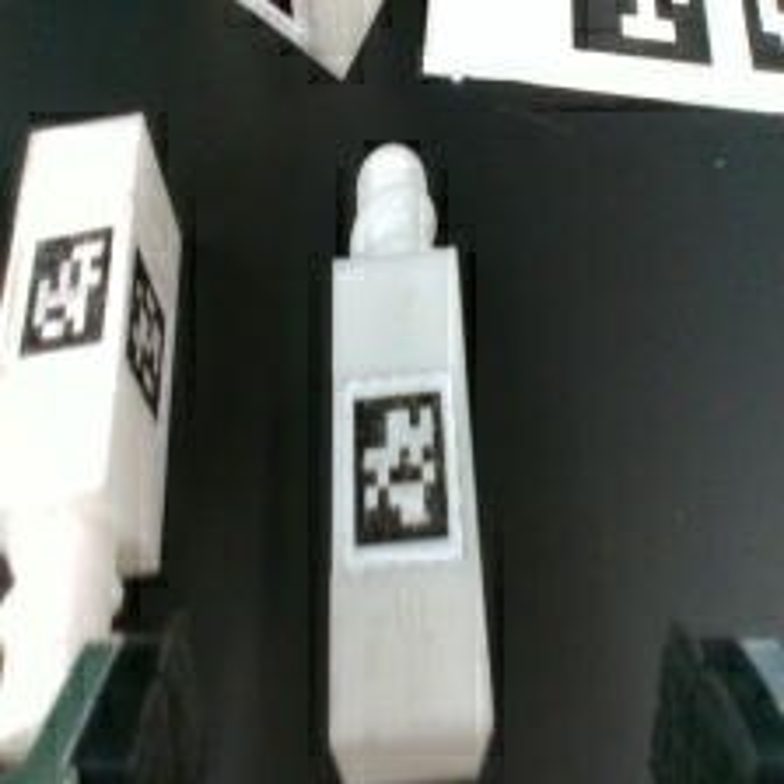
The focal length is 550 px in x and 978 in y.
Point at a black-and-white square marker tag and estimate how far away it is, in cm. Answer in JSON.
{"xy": [68, 278], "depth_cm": 13.6}
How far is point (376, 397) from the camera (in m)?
0.121
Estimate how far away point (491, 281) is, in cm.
16.7
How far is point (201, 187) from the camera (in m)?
0.182
